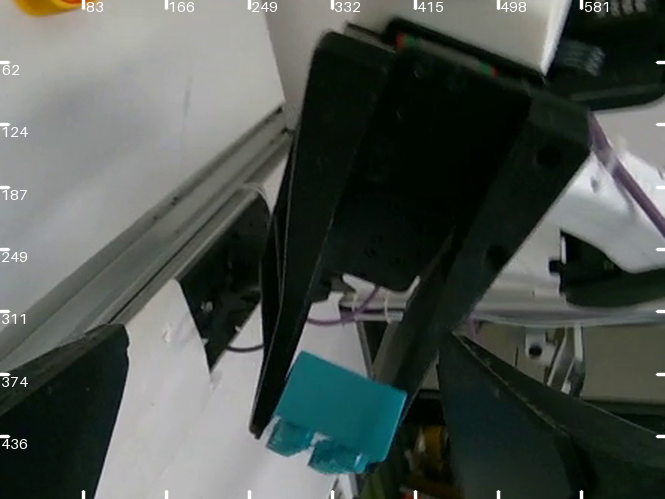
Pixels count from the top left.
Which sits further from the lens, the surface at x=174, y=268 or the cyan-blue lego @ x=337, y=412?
The surface at x=174, y=268.
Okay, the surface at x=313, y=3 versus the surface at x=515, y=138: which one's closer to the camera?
The surface at x=515, y=138.
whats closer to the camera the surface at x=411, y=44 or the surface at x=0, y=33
The surface at x=411, y=44.
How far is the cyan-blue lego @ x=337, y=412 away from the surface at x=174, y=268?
Approx. 43.3 cm.
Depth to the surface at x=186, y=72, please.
Approx. 59.6 cm.
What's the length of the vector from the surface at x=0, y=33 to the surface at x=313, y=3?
Approx. 46.9 cm.
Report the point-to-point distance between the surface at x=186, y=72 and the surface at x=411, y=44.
Approx. 47.1 cm.
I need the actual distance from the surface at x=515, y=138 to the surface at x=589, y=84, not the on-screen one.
Approx. 10.1 cm.
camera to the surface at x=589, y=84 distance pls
Approx. 24.8 cm.
